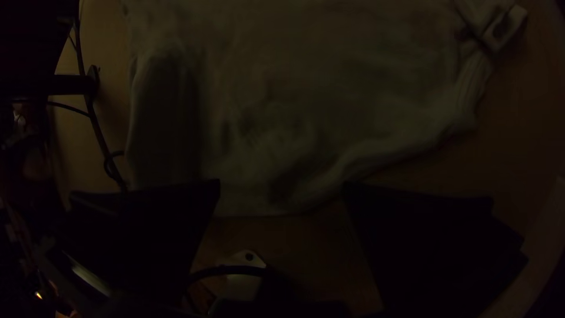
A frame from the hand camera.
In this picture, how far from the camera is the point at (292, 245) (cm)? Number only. 15.6
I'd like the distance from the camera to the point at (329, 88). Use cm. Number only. 13.6
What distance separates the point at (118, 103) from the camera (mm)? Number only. 178
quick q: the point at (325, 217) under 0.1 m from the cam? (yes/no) no
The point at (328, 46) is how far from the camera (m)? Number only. 0.132
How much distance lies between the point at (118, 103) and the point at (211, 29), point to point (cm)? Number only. 14.6
